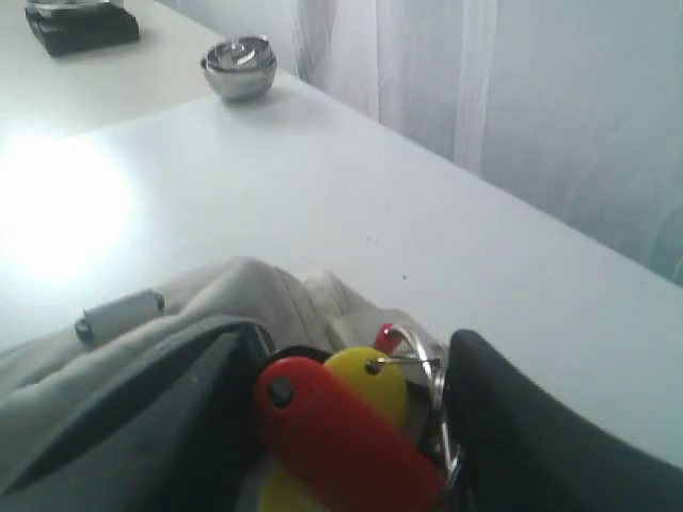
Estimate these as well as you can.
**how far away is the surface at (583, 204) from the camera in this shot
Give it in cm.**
74.1 cm.

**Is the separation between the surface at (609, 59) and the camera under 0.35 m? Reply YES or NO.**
NO.

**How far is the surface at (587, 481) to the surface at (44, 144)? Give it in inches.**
39.3 in.

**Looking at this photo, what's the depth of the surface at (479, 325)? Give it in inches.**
21.6 in.

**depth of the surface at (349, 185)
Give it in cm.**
76.9 cm.

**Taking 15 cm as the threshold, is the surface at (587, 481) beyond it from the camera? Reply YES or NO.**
NO.

